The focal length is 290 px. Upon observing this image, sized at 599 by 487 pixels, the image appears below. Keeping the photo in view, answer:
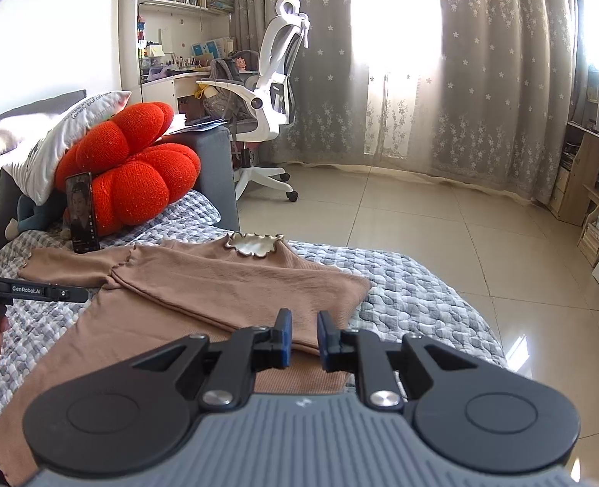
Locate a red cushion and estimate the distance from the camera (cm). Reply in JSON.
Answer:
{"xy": [134, 176], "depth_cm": 50.8}

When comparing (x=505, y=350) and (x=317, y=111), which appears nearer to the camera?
(x=505, y=350)

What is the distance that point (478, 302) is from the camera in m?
0.882

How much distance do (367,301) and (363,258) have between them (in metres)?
0.103

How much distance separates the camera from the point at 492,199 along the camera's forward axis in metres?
1.629

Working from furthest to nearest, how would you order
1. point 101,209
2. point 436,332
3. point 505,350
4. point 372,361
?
point 505,350 → point 101,209 → point 436,332 → point 372,361

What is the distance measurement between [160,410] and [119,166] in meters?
0.687

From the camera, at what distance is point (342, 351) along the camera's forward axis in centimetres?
8.9

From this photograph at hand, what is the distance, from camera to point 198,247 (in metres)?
0.449

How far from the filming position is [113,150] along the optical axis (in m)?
0.498

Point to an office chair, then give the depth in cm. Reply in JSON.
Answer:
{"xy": [268, 95], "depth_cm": 119.2}

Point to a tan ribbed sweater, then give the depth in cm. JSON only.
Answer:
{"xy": [207, 284], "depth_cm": 37.9}

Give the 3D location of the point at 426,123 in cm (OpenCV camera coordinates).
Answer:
(84.2, -79.9, 164.8)

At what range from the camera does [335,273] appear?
365 millimetres

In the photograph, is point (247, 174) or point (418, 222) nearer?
point (418, 222)

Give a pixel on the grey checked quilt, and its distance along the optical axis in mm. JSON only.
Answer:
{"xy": [414, 284], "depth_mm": 390}

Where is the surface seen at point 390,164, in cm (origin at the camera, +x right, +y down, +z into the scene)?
(64.8, -56.2, 190.9)

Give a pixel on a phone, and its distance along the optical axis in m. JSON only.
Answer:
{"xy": [82, 214], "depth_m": 0.457}

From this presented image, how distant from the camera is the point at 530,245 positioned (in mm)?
1165

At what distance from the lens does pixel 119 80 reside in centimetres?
110.8

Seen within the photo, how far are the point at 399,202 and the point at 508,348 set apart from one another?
3.422 ft

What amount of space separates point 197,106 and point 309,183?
840 mm
